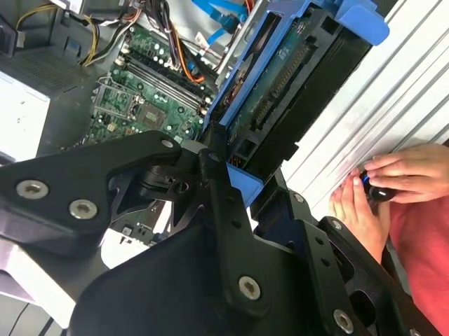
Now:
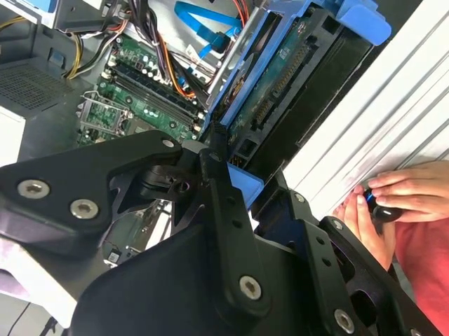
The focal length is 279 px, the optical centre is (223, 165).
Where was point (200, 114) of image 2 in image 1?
[207, 98]
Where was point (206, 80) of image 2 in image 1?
[213, 67]
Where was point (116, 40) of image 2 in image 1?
[130, 29]
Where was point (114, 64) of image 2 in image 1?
[128, 51]
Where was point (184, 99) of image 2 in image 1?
[193, 85]
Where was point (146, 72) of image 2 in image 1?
[157, 59]
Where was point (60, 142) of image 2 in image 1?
[76, 125]
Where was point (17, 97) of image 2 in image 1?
[41, 80]
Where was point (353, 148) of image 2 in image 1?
[350, 133]
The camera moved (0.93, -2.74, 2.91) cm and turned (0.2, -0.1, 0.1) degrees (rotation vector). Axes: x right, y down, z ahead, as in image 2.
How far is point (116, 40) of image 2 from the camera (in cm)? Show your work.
In image 1: (130, 29)
Lens distortion: small
Without the rotation = (130, 29) rotated by (-0.2, 0.1, -0.1) degrees = (130, 30)
Parallax in x = 130 − 116 = 14 px
Pixels from centre = 130 − 223 = -93 px
Depth = (focal length × move right − pixels from centre × move ahead) / parallax = (279 × 0.93 − (-93) × 2.91) / 14 = (259.47 − (-270.63)) / 14 = 530.1 / 14 = 37.9 cm
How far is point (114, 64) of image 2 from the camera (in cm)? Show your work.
In image 1: (128, 51)
Lens distortion: small
Without the rotation = (128, 51) rotated by (-0.2, 0.1, -0.1) degrees = (128, 52)
Parallax in x = 128 − 114 = 14 px
Pixels from centre = 128 − 223 = -95 px
Depth = (focal length × move right − pixels from centre × move ahead) / parallax = (279 × 0.93 − (-95) × 2.91) / 14 = (259.47 − (-276.45)) / 14 = 535.92 / 14 = 38.3 cm
